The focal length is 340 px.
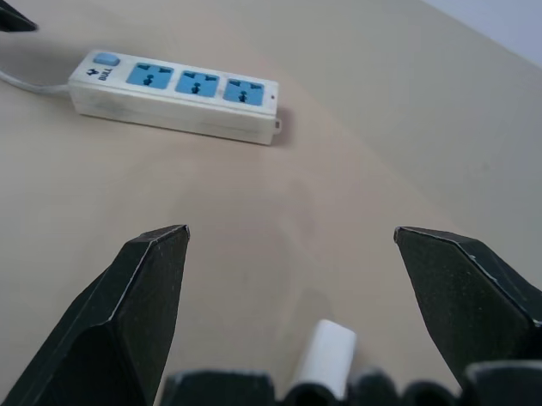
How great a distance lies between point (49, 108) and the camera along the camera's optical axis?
0.963 ft

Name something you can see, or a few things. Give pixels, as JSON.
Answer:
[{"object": "charger", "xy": [326, 360]}]

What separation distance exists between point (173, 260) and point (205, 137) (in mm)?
235

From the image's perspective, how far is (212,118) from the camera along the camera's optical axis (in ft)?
0.97

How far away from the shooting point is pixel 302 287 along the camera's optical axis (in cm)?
23.3

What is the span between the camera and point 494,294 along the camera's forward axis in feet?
0.21

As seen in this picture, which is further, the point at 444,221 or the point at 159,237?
the point at 444,221

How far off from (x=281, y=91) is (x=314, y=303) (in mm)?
244

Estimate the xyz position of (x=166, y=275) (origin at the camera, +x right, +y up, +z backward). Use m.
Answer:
(-0.025, -0.018, -0.082)

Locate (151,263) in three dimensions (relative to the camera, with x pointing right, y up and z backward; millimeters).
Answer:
(-25, -13, -72)

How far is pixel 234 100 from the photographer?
29.5 centimetres

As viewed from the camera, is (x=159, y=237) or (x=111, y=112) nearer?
(x=159, y=237)

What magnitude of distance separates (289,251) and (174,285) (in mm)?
166

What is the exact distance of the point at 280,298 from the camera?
22.4cm

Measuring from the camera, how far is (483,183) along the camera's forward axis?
344mm

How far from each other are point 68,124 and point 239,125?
0.481 ft

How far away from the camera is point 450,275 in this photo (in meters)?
0.08

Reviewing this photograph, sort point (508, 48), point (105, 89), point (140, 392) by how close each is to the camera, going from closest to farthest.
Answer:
point (140, 392) < point (105, 89) < point (508, 48)
